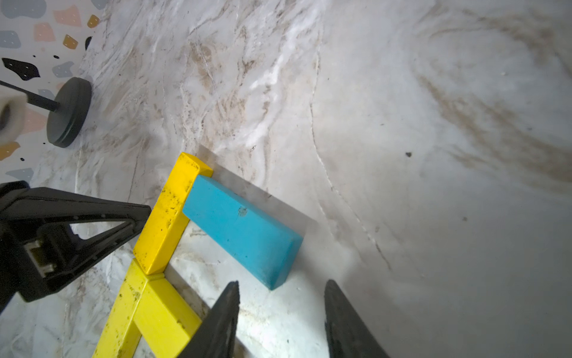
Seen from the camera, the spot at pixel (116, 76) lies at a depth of 0.292m.
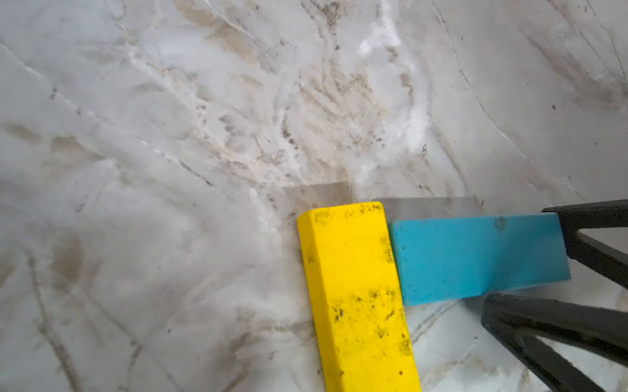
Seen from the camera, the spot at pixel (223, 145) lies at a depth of 0.120m.
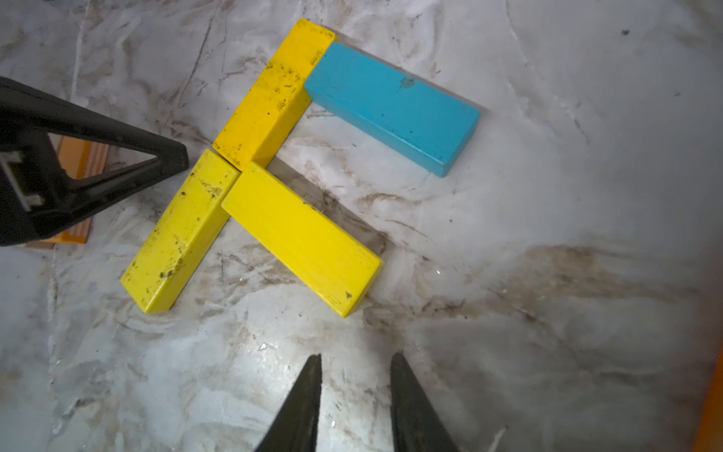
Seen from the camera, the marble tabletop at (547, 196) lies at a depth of 0.112m.
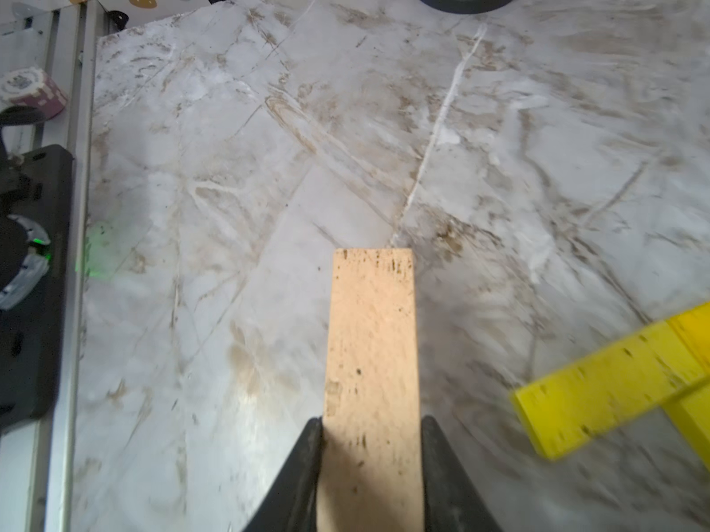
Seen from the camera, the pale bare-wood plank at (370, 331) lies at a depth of 0.096m.
